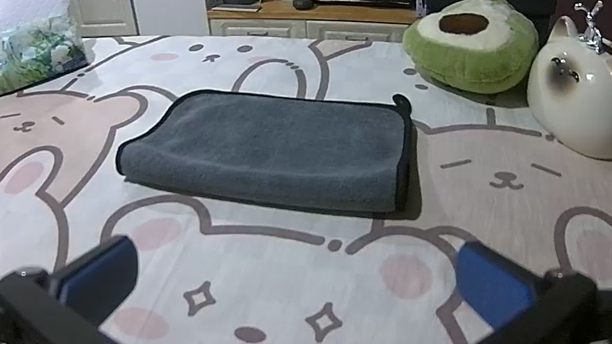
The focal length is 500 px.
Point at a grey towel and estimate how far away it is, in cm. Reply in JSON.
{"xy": [330, 156], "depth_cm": 50.9}
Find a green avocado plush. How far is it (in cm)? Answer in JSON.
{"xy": [477, 45], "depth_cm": 56.5}
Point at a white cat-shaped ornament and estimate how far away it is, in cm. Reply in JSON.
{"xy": [588, 93], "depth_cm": 46.7}
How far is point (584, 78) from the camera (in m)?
0.472
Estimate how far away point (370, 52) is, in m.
0.736
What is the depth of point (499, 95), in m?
0.612
